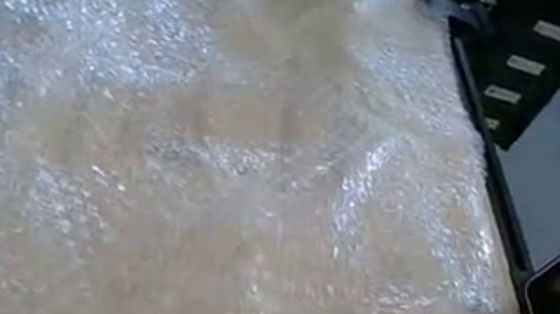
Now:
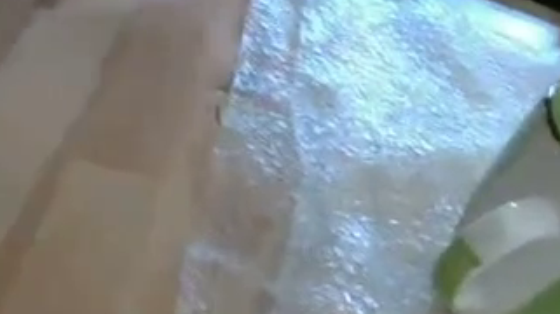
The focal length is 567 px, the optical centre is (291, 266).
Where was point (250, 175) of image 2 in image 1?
out of view
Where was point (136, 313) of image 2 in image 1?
out of view
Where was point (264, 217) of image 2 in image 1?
out of view
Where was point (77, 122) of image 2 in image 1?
out of view
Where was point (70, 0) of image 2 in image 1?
out of view
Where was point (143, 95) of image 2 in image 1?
out of view
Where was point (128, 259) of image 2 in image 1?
out of view
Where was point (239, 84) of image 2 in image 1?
out of view
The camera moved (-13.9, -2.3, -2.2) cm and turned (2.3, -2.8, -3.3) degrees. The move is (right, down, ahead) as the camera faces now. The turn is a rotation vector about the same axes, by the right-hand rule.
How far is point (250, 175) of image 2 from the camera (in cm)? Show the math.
In image 1: out of view, so can't triangulate
Depth ≈ 28.6 cm
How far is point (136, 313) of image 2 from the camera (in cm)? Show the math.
In image 1: out of view, so can't triangulate
Depth ≈ 22.3 cm
